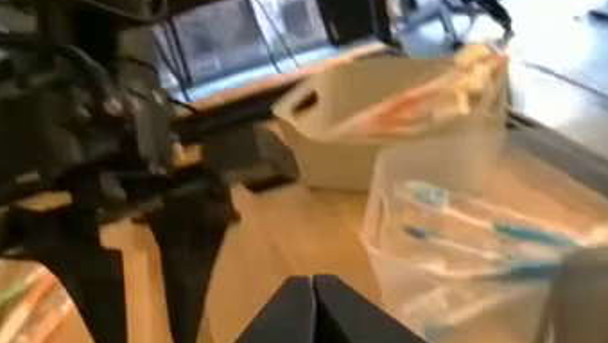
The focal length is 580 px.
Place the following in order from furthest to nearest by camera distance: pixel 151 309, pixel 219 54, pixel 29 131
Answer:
pixel 219 54, pixel 151 309, pixel 29 131

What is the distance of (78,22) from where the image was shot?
0.268 meters

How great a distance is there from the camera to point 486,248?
39.5 centimetres

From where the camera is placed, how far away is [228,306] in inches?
17.33

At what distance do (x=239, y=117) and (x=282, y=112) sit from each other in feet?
0.664

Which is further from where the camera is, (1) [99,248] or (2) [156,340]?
(2) [156,340]

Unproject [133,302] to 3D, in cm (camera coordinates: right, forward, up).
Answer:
(-14.0, 46.7, -10.8)

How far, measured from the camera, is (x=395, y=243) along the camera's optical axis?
422mm

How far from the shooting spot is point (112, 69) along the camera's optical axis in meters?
0.290

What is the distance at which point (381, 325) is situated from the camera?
0.082m

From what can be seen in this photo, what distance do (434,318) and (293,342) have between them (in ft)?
1.015

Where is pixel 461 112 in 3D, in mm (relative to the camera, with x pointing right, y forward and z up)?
(124, 477, 47)

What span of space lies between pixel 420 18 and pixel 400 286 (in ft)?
10.830

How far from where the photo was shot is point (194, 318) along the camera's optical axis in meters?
0.285

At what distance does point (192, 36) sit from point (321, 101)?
3.098 metres

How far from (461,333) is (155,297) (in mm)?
244

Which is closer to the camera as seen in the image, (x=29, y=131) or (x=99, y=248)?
(x=29, y=131)

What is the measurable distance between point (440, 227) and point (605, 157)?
0.489 ft

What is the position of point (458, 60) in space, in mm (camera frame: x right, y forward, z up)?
(144, 565, 104)

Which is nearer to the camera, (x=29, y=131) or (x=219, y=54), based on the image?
(x=29, y=131)

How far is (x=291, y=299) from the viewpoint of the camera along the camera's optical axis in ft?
0.301

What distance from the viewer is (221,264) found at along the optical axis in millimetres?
489

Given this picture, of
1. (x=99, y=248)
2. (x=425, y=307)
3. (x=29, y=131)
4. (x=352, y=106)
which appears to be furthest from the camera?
(x=352, y=106)
